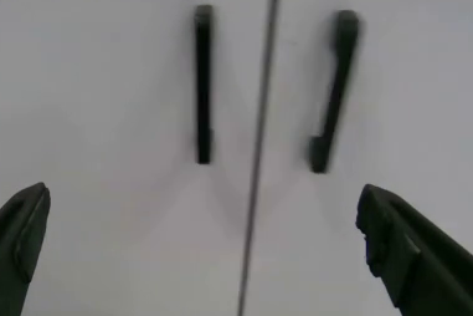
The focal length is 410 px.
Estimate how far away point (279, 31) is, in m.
0.240
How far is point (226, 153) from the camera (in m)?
0.298
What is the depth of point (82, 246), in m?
0.380
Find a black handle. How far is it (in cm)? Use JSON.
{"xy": [346, 20], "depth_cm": 21.8}
